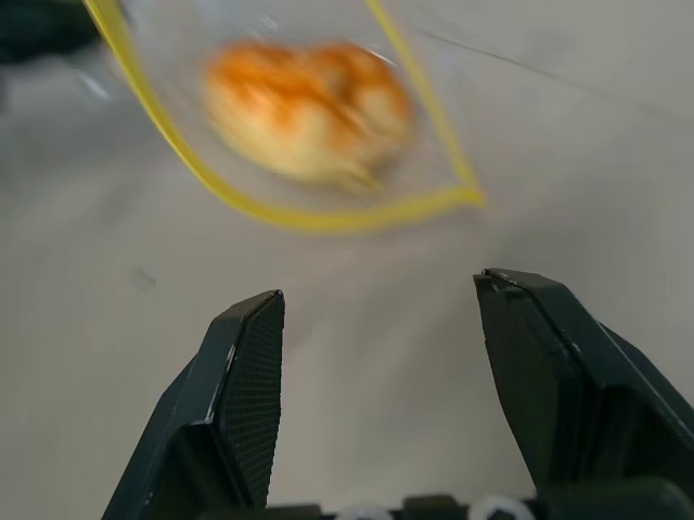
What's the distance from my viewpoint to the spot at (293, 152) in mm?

About 194 mm

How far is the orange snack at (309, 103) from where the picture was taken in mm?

About 190 mm

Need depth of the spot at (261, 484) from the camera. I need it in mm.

About 72 mm

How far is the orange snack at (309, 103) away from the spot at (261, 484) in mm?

About 160 mm

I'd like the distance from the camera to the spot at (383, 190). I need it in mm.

About 194 mm

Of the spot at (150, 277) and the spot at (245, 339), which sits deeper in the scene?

The spot at (150, 277)

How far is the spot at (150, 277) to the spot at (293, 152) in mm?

About 86 mm

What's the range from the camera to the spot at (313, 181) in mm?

About 202 mm

